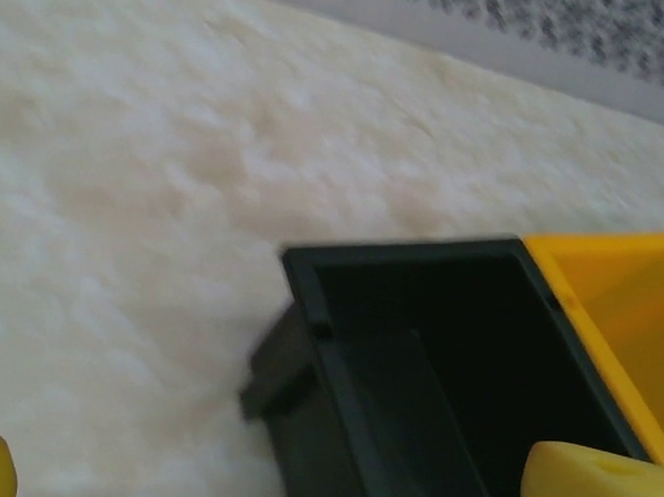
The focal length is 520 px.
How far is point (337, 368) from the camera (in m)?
0.160
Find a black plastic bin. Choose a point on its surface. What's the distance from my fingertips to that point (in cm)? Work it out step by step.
Where the fingertips would meet: at (268, 465), depth ≈ 9.4 cm
Black plastic bin: at (412, 372), depth ≈ 26.6 cm
Ahead = object depth - fingertip depth = 26.6 - 9.4 = 17.2 cm
Right of the fingertips ≈ 7.6 cm
Down from the fingertips ≈ 1.5 cm
Straight-line distance = √(ahead² + right² + down²) = √(17.2² + 7.6² + 1.5²) = 18.9 cm
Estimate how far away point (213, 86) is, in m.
0.335
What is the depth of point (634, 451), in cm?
18.3
